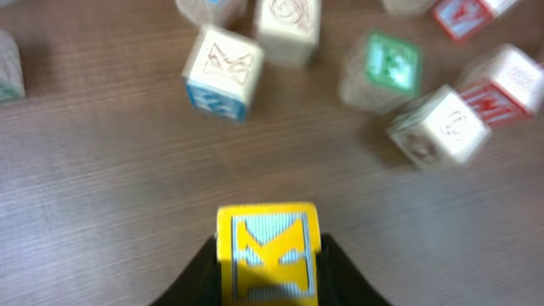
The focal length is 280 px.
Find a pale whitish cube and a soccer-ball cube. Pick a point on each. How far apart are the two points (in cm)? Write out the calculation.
Pale whitish cube: pixel (222, 72), depth ≈ 13.2 cm
Soccer-ball cube: pixel (287, 18), depth ≈ 14.4 cm
Gap across the image ≈ 4.6 cm
Depth gap = 14.4 - 13.2 = 1.2 cm
Distance = sqrt(gap across the image^2 + depth gap^2) = sqrt(4.6^2 + 1.2^2) = 4.8 cm
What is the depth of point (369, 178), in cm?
16.6
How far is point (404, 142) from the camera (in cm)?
16.2
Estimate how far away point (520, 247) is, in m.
0.174
